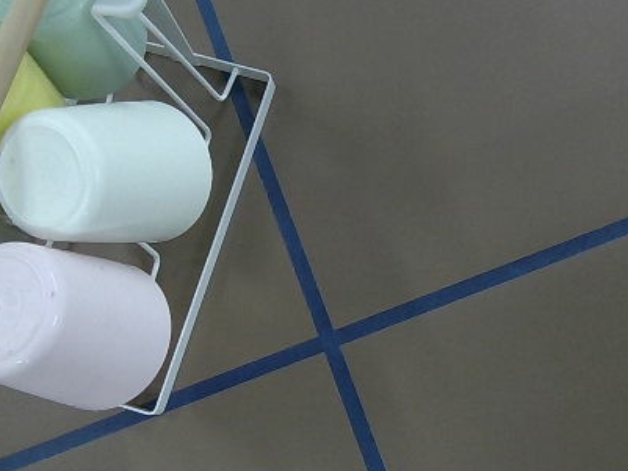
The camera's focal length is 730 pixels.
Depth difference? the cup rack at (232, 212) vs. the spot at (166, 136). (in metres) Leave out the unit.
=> 0.111
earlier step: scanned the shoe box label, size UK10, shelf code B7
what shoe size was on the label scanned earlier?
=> the label said size UK10.
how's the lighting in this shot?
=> fairly dim and even
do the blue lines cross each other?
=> yes, two blue lines cross on the grey surface.
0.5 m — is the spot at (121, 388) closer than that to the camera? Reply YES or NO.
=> YES.
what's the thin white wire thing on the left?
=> a wire rack
